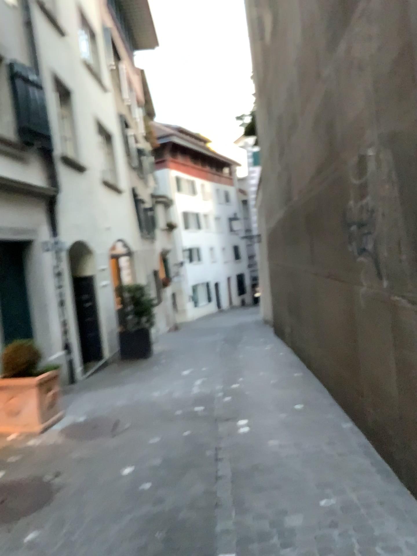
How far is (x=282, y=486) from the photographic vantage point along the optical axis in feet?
9.71

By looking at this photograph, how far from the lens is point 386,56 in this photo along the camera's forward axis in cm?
235

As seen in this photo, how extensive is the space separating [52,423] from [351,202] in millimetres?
3718

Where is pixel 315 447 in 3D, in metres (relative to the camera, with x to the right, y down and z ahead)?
(0.81, 1.32, 3.52)

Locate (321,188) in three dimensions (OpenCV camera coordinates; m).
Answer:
(1.02, -0.74, 4.19)

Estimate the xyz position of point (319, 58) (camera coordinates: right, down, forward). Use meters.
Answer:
(0.93, -1.78, 3.90)

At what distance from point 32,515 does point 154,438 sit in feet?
4.38

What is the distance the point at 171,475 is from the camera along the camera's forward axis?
3.33 meters

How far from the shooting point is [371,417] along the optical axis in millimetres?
3221

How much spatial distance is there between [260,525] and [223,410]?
7.14 feet

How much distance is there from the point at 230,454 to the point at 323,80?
3.05 metres

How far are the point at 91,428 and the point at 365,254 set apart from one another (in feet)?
10.3

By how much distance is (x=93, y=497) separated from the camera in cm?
311

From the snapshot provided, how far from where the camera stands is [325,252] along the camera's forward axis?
4258 mm

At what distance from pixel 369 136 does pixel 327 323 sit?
83.5 inches

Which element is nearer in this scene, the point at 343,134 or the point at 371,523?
the point at 371,523

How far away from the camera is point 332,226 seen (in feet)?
12.8

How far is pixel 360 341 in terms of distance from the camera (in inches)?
130

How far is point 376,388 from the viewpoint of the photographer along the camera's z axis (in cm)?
305
